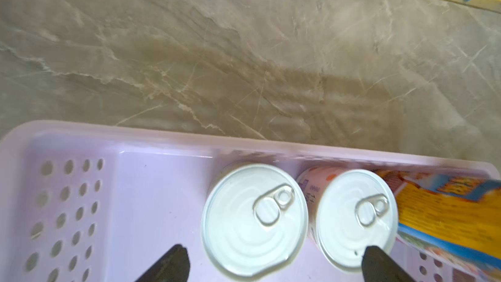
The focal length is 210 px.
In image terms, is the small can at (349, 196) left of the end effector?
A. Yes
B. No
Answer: B
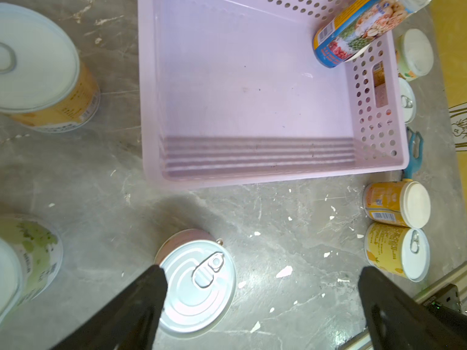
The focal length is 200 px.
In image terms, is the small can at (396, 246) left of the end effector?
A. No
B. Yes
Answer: A
